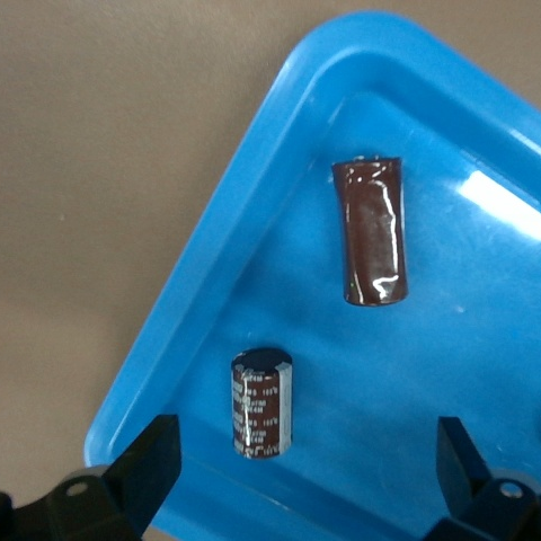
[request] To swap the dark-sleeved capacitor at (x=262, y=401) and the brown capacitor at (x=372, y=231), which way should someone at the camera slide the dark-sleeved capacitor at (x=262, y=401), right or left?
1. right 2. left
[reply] 1.
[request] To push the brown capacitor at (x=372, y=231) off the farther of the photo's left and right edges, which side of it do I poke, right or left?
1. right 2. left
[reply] 1.
